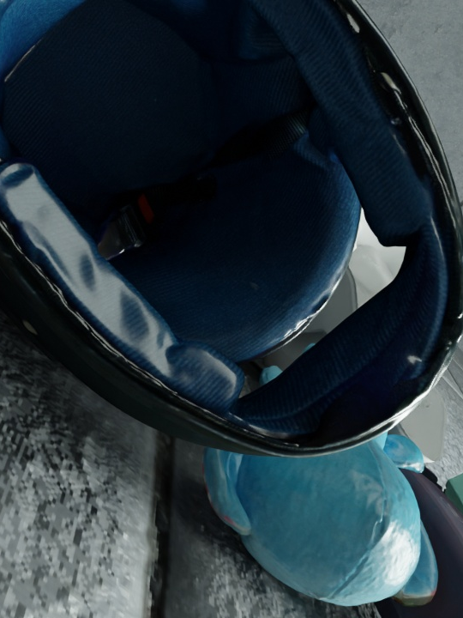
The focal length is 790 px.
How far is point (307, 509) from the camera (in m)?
0.456
